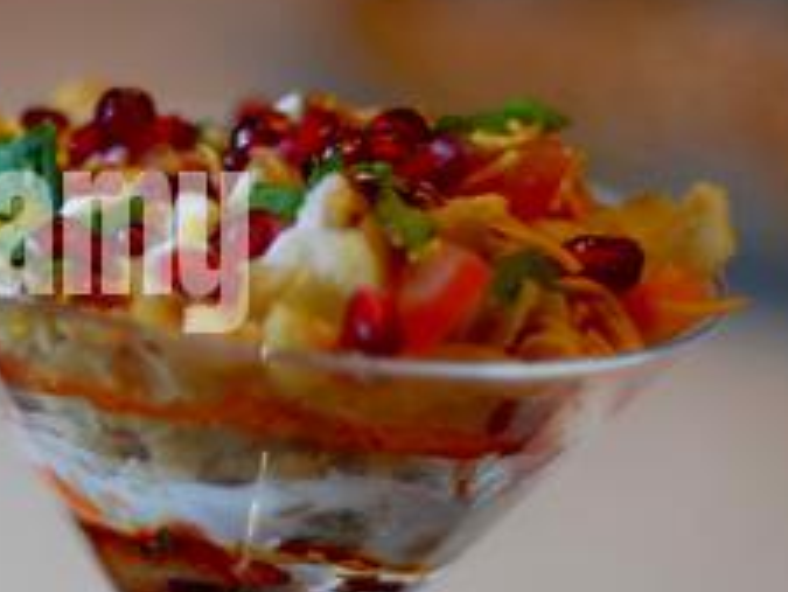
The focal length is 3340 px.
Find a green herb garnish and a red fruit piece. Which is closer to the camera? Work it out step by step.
Green herb garnish: at (506, 117), depth ~ 47.5 cm
Red fruit piece: at (439, 296), depth ~ 41.9 cm
Compare the depths: 41.9 < 47.5
Closer: red fruit piece
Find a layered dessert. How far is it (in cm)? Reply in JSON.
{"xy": [323, 348], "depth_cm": 41.6}
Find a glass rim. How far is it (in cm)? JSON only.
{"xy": [323, 355], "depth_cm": 41.1}
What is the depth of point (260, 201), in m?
0.433
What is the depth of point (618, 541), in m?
0.679
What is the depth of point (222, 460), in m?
0.437
